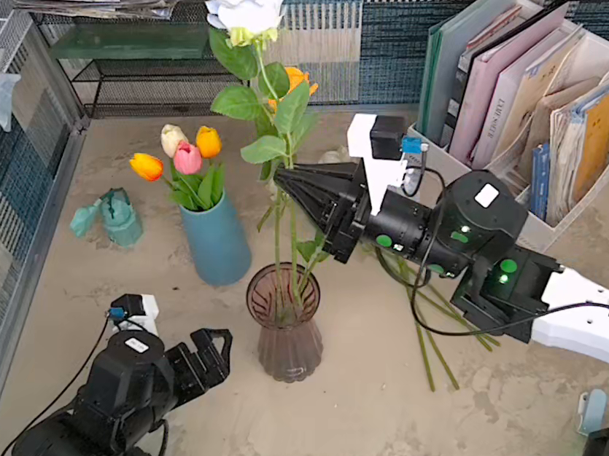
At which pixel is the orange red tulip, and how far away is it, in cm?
(150, 167), 74.3 cm
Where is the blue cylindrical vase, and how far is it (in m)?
(214, 229), 0.813 m
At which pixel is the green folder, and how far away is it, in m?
(434, 103), 1.010 m
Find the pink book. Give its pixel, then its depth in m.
(475, 105), 0.934 m
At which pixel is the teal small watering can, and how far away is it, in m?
(113, 215), 0.955 m
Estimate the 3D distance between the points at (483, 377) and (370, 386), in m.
0.178
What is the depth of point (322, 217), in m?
0.554
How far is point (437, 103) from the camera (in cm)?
100.5
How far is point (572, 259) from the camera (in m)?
0.989
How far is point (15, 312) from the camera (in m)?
0.996
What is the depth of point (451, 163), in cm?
102.7
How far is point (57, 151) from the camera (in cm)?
119.7
